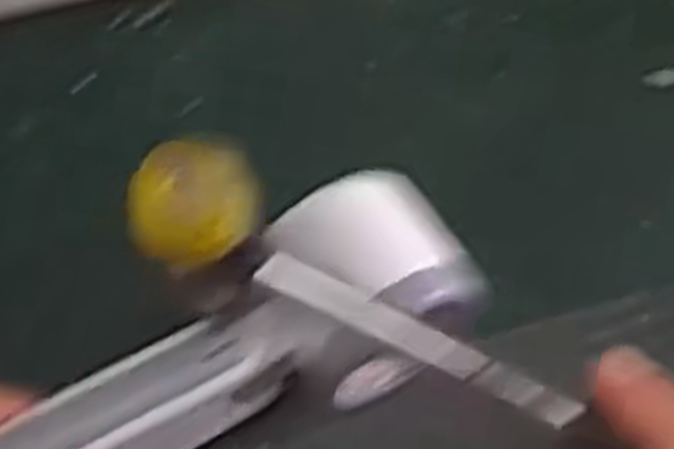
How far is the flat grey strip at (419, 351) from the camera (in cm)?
33.6
